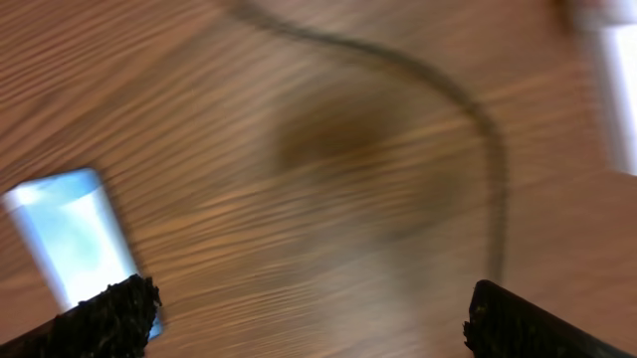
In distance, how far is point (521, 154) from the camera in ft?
0.76

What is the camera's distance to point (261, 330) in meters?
0.28

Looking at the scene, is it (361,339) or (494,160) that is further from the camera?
(361,339)

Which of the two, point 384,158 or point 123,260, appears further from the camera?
point 123,260

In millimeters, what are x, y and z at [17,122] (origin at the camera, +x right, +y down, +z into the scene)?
(-228, -42, 244)

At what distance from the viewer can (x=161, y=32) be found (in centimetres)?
22.2

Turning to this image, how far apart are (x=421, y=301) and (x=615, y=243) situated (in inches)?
5.99

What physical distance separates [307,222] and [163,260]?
0.414 feet

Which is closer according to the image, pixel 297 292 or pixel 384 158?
pixel 384 158

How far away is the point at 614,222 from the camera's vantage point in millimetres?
240

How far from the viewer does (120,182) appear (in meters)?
0.25

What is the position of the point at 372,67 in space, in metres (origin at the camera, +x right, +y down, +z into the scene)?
(0.039, -0.075, 0.220)

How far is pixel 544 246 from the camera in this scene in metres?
0.25

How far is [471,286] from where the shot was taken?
0.855 ft

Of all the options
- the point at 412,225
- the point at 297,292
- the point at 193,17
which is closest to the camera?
the point at 193,17

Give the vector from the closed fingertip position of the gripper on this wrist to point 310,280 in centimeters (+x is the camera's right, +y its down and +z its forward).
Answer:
(-0.4, 5.1, 17.2)

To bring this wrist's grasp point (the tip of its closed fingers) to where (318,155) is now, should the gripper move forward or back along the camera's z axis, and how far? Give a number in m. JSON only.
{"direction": "forward", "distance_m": 0.144}

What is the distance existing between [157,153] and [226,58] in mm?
90

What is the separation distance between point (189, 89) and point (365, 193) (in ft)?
0.49

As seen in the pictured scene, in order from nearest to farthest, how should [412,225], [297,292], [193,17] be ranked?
[193,17], [412,225], [297,292]

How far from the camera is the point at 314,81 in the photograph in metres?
0.23

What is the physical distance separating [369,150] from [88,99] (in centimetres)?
21.1

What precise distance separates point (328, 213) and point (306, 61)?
0.11 metres

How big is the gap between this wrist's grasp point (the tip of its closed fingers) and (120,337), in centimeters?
5.1

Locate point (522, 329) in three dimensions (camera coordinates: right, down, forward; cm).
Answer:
(4.7, 3.5, 7.3)

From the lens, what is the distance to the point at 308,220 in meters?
0.25

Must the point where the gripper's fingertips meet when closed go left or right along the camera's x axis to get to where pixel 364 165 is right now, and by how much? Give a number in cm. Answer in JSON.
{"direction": "right", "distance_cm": 3.6}
